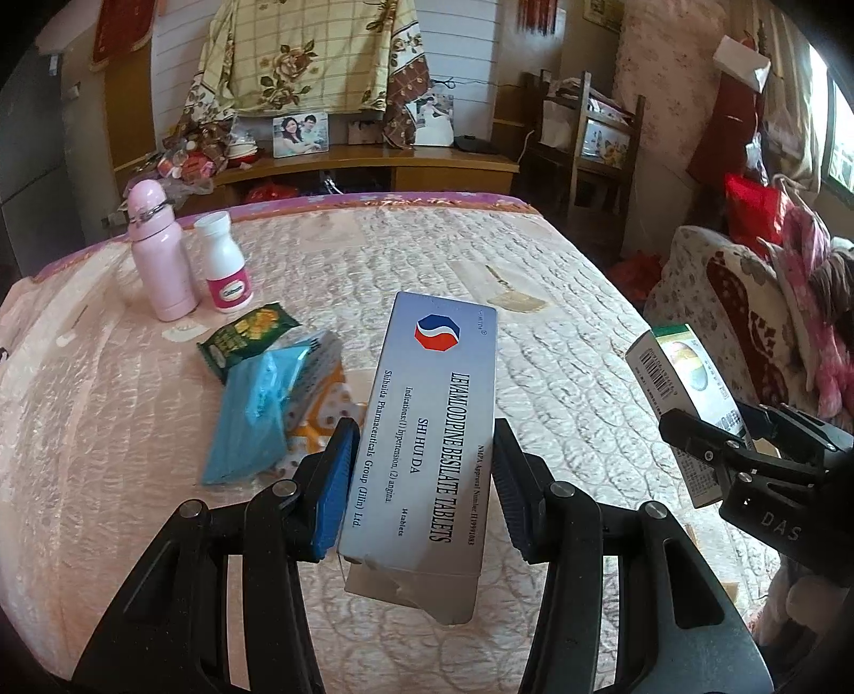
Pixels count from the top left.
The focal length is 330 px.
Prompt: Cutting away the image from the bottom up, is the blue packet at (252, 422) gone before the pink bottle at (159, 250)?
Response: yes

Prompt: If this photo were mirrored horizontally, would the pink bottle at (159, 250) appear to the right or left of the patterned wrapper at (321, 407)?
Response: right

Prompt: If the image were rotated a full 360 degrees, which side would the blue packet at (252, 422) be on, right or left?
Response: left

